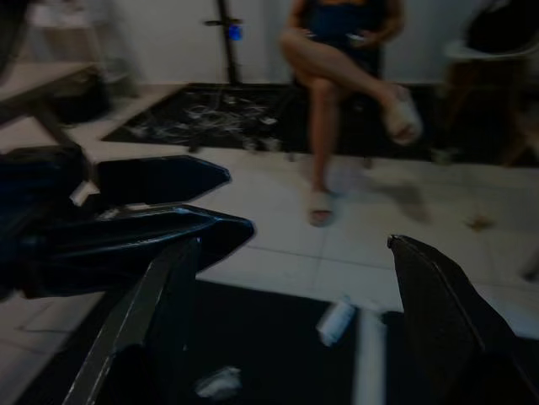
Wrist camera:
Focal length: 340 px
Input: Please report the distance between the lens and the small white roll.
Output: 952 mm.
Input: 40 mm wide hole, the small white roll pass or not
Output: No.
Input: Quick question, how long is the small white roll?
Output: 144 mm.
